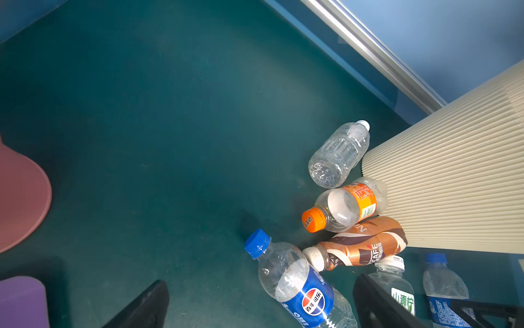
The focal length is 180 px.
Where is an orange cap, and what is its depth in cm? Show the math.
Position in the image: (313, 217)
Opposite edges: (303, 224), (324, 215)
Apparent size = sqrt((324 - 303)**2 + (224 - 215)**2) = 23 px
Physical size ~ 3.1 cm
Depth = focal length * physical size / apparent size = 180 * 3.1 / 23 = 24.3 cm
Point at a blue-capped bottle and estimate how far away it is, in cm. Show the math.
Position in the image: (292, 281)
Opposite edges: (280, 303), (315, 270)
Apparent size = sqrt((315 - 280)**2 + (303 - 270)**2) = 48 px
Physical size ~ 5.1 cm
Depth = focal length * physical size / apparent size = 180 * 5.1 / 48 = 19.1 cm
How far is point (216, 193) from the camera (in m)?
0.245
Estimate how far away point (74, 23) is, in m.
0.231
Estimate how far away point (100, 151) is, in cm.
20.6
